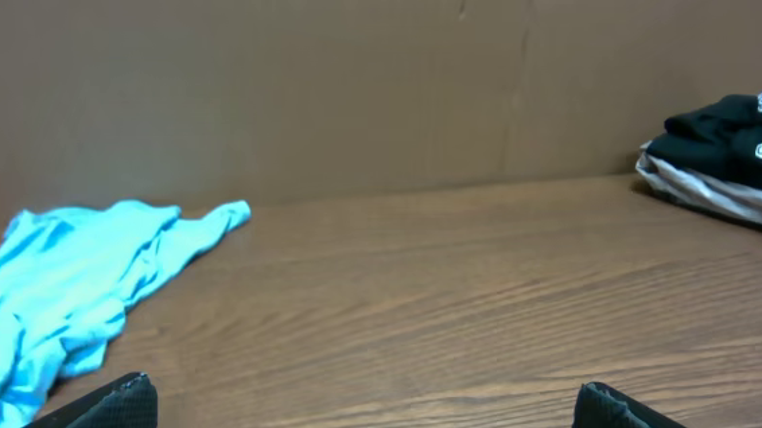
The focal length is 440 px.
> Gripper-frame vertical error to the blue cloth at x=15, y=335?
12.0 centimetres down.
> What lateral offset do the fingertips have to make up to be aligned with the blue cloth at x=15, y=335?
24.7 centimetres left.
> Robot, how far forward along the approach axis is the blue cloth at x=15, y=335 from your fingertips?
Approximately 17.3 centimetres.
